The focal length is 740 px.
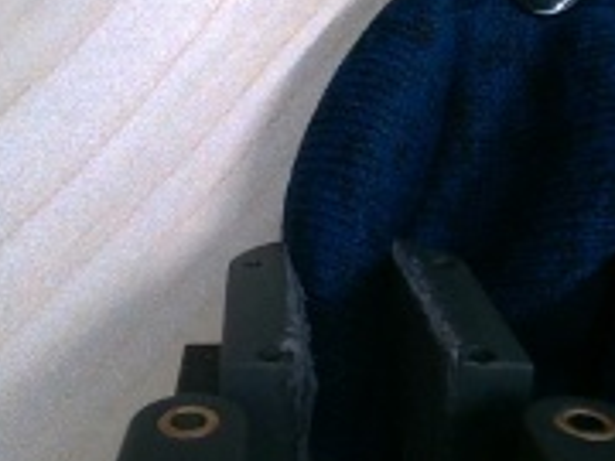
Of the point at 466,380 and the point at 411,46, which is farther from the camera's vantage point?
the point at 411,46

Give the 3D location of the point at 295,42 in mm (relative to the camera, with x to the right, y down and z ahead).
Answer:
(-2, -32, 128)

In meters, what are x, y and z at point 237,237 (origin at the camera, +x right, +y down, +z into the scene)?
(-0.011, 0.001, 0.117)

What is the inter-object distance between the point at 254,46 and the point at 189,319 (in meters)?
0.048

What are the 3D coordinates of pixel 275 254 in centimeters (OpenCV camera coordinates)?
(-0.4, 0.3, 9.5)

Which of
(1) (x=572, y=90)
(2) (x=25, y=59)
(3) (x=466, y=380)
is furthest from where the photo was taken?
(2) (x=25, y=59)

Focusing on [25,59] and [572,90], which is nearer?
[572,90]

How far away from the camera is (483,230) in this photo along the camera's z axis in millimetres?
96

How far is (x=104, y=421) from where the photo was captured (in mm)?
106

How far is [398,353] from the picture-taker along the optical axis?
0.299 feet

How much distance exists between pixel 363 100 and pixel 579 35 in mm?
28

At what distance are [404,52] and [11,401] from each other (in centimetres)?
7.3

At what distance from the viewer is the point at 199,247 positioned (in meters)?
0.116

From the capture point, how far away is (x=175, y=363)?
110 millimetres

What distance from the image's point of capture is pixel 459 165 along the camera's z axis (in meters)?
0.097

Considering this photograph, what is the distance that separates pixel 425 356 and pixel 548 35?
46 millimetres

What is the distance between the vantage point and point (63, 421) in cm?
10.5

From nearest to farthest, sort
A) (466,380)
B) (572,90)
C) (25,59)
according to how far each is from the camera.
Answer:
(466,380) < (572,90) < (25,59)

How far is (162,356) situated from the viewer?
110mm

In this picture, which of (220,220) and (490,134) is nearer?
(490,134)

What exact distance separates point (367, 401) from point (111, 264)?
4.5 cm

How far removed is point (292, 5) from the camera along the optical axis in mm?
130

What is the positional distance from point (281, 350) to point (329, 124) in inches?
1.22
